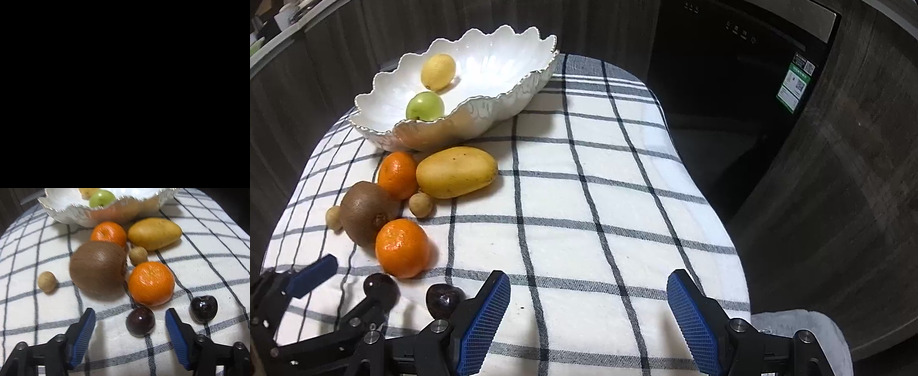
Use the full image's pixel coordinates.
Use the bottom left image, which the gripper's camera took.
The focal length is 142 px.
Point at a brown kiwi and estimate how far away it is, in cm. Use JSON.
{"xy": [98, 267], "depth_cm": 12.5}
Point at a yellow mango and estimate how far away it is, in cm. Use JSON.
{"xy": [155, 233], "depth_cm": 17.0}
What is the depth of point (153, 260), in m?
0.184
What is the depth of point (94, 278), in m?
0.126
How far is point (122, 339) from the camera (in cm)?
12.5
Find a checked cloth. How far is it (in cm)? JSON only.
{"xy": [17, 325], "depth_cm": 13.1}
